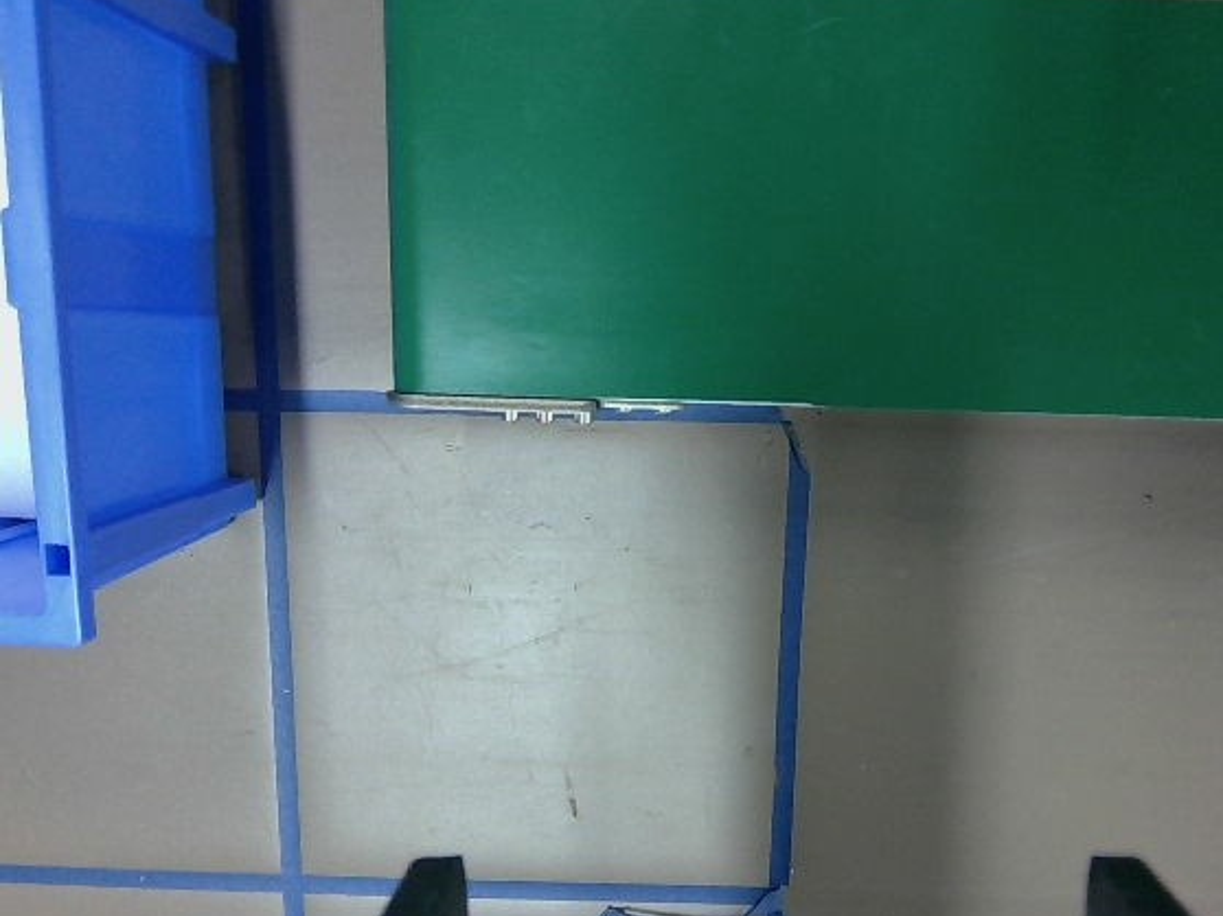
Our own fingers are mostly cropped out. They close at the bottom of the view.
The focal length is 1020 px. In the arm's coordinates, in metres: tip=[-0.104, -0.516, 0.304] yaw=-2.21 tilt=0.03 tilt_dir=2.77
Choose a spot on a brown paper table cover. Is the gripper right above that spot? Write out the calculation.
Brown paper table cover: at (549, 643)
Going straight down, the gripper lands at: (733, 541)
Offset right in the image ≈ -0.088 m
Offset up in the image ≈ -0.046 m
Image right, in the arm's axes = (cos(yaw), sin(yaw)) = (cos(-2.21), sin(-2.21)) = (-0.597, -0.803)
Image up, in the arm's axes = (-sin(yaw), cos(yaw)) = (0.803, -0.597)
Move = offset right * image right + offset up * image up = -0.088 * (-0.597, -0.803) + (-0.046) * (0.803, -0.597) = (0.016, 0.098) m
Target = tip + move = (-0.104, -0.516) + (0.016, 0.098) = (-0.088, -0.418) m
Distance to move = sqrt(0.016^2 + 0.098^2) = 0.099 m
Lined up (within 0.02 m)? 0.099 >= 0.02, so no
